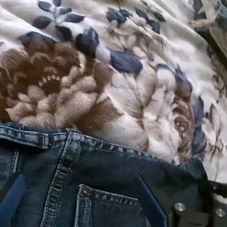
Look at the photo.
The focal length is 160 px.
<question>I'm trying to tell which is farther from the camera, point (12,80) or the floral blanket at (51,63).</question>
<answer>The floral blanket at (51,63) is deeper.</answer>
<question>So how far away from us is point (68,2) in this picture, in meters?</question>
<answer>Somewhere near 0.179 m.</answer>
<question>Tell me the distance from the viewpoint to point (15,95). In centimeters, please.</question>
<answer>About 13.9 cm from the camera.</answer>
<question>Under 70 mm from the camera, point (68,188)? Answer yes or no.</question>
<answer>No.</answer>
